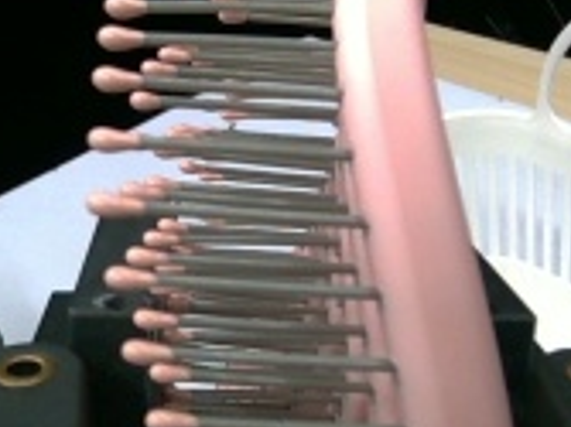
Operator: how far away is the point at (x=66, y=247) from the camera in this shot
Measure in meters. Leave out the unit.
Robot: 0.450
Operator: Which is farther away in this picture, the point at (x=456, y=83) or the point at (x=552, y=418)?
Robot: point at (x=456, y=83)
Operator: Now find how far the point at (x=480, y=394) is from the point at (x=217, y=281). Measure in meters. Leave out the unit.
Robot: 0.027
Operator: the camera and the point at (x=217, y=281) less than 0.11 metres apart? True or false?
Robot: True.
